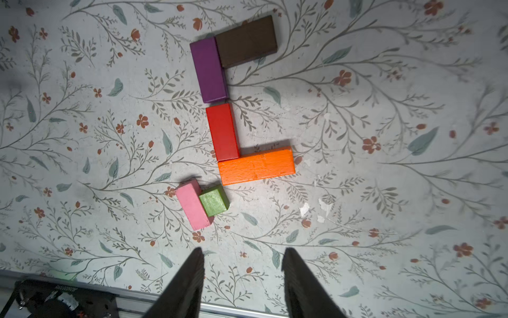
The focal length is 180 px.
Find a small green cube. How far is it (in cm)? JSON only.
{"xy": [214, 200], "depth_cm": 22.8}
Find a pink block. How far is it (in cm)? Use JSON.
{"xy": [187, 191], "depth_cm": 23.0}
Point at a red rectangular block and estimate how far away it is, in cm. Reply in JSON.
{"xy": [219, 114], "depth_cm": 20.3}
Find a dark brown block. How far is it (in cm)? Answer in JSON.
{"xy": [246, 43], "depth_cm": 18.2}
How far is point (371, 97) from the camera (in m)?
0.189
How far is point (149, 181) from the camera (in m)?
0.254
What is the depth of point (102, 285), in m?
0.315
